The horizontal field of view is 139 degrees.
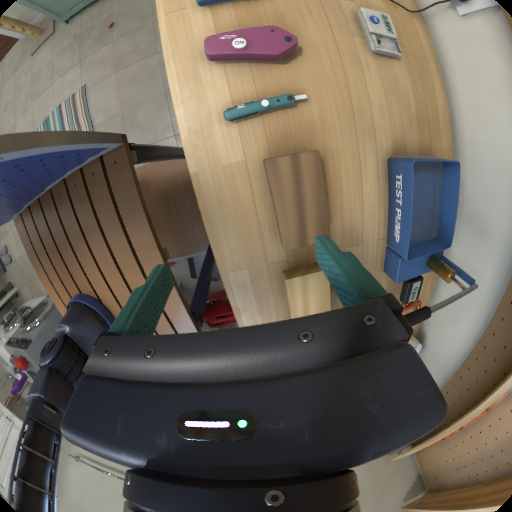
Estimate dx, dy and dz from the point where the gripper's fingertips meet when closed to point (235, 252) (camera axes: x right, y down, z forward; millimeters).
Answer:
(-28, -11, 254)

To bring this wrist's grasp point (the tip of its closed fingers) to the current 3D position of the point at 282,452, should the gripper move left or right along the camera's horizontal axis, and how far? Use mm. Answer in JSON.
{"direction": "right", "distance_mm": 17}

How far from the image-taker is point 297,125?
1.000ft

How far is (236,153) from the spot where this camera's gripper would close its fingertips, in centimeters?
24.5

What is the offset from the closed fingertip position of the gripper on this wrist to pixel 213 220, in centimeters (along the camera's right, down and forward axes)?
(-6.6, -6.8, 22.2)

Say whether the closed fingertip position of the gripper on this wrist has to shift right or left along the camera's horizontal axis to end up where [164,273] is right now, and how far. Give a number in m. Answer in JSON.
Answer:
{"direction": "left", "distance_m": 0.055}

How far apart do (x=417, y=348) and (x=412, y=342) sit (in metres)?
0.076

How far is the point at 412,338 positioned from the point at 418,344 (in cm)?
3.7

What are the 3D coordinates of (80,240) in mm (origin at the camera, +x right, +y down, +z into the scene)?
(-468, -41, 426)

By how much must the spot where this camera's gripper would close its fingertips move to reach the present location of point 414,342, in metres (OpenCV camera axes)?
(0.571, 0.301, 0.402)

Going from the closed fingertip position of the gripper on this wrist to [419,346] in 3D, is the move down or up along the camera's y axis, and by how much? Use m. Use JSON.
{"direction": "down", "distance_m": 0.333}

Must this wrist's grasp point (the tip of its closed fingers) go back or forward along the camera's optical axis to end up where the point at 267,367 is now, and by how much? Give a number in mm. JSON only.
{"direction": "back", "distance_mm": 102}

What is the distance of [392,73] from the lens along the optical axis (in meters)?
0.245

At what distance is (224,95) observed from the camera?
0.275 metres

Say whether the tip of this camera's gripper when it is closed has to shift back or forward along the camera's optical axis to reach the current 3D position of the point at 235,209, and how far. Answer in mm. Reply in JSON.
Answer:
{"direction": "forward", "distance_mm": 215}

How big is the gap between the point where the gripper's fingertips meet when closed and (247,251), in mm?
255

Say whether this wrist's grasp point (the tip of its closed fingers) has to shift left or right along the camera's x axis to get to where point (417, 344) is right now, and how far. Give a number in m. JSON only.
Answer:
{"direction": "right", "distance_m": 0.577}

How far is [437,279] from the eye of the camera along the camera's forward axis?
48.8cm

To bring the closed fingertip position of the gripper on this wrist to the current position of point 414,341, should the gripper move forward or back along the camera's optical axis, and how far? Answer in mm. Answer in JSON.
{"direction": "forward", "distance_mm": 407}
